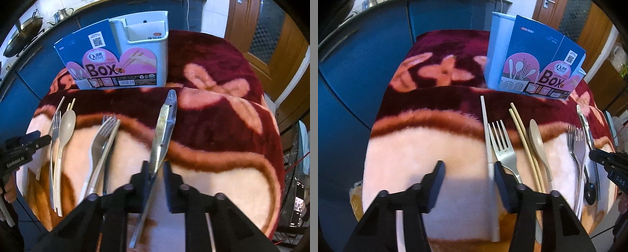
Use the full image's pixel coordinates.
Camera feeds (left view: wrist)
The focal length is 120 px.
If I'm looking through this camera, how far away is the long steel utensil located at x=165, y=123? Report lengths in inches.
Relative to the camera, the long steel utensil located at x=165, y=123 sits at a depth of 4.8 in.
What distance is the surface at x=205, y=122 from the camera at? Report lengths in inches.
The camera sees the surface at x=205, y=122 at a depth of 5.5 in.
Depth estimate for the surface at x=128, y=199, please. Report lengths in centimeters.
The surface at x=128, y=199 lies at roughly 7.0 cm from the camera.
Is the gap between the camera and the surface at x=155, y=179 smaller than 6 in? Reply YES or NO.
YES
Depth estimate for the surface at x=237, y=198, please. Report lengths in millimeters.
The depth of the surface at x=237, y=198 is 98 mm.
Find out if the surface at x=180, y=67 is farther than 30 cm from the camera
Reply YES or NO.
NO
